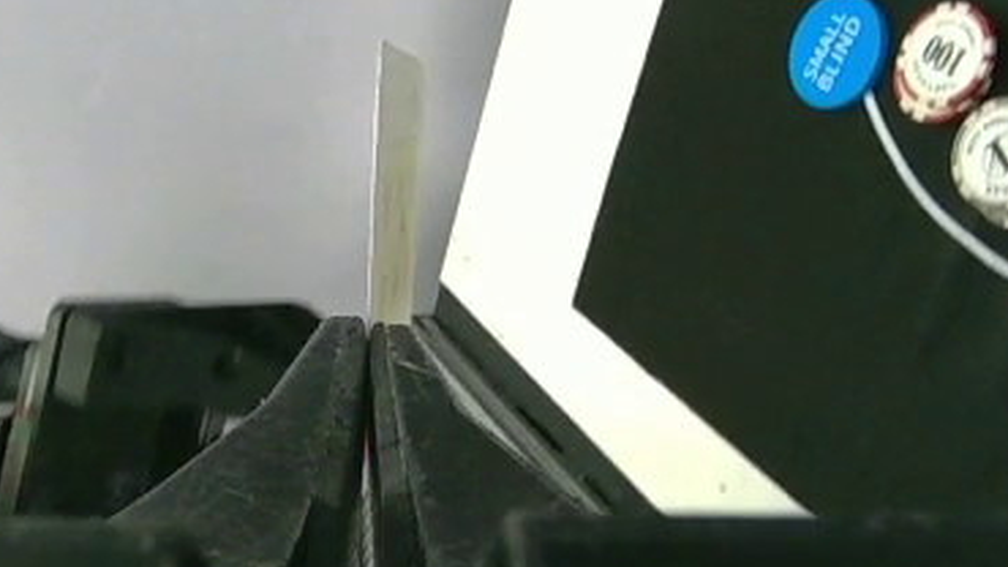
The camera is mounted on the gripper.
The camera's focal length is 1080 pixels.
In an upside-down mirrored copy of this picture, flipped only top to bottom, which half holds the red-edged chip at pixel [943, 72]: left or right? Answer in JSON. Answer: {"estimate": "right"}
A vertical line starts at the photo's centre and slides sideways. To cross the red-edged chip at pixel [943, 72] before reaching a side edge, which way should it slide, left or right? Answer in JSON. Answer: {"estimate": "right"}
